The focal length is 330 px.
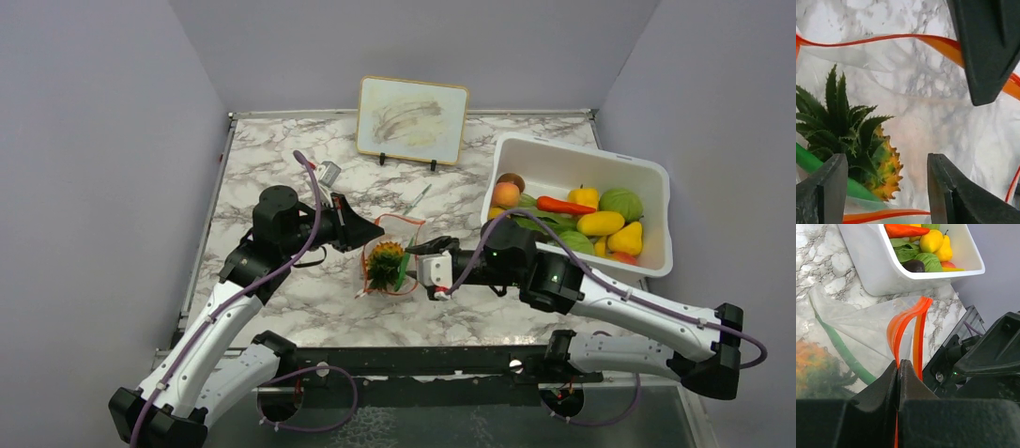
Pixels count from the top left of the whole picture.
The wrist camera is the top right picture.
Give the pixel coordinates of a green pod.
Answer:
(800, 155)

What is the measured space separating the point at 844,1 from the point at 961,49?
0.37 meters

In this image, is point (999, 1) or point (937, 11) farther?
point (937, 11)

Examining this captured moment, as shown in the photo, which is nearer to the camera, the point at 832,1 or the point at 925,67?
the point at 832,1

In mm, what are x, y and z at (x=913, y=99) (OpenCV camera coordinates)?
(9, -20, 520)

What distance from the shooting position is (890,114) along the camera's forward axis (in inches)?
19.00

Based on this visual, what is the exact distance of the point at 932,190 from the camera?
0.420ft

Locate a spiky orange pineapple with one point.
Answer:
(866, 144)

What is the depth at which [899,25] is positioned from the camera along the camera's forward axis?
549 mm

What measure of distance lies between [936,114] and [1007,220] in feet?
1.54

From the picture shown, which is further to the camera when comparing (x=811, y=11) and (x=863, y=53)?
(x=863, y=53)

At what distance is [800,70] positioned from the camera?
41.5 centimetres

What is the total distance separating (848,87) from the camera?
454 mm

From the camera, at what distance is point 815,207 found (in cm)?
9.1

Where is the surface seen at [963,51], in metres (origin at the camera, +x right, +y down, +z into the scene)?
(0.030, -0.033, 0.176)

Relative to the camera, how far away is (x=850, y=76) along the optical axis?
461mm

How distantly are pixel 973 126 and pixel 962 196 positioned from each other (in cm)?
50.5

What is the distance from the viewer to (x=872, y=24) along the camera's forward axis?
1.687ft

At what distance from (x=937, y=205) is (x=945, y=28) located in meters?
0.54
